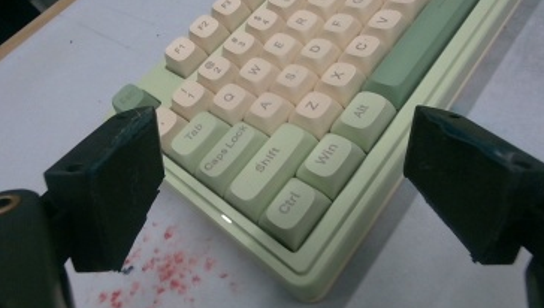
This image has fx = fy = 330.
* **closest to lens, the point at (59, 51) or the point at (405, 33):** the point at (405, 33)
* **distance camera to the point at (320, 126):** 13.2 cm
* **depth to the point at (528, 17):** 16.3 cm
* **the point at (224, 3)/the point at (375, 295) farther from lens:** the point at (224, 3)
